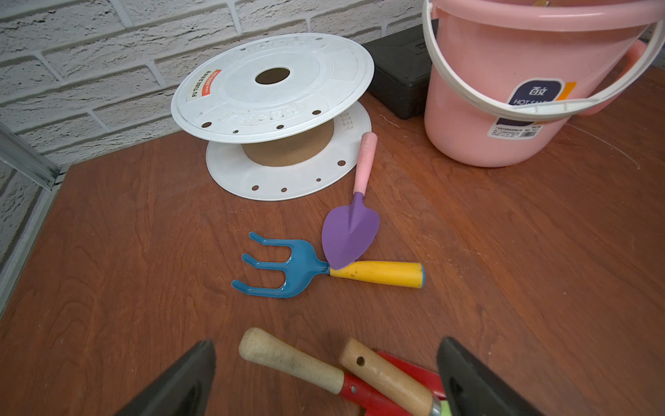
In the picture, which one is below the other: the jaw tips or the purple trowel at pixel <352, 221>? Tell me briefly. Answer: In the picture, the jaw tips are below the purple trowel at pixel <352, 221>.
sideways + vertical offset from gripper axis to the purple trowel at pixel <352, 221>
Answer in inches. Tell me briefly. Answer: Go 1.3 inches to the right and 2.2 inches down.
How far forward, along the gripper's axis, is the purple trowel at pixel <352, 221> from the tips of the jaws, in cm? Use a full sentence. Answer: The approach depth from the fingertips to the purple trowel at pixel <352, 221> is about 20.3 centimetres.
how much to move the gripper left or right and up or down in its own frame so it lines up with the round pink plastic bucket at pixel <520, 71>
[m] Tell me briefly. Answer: Move 0.184 metres to the right and 0.101 metres up.
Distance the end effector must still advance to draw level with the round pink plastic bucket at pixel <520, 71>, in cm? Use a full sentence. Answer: The forward distance from the fingertips along the gripper's pointing direction to the round pink plastic bucket at pixel <520, 71> is 19.3 centimetres.
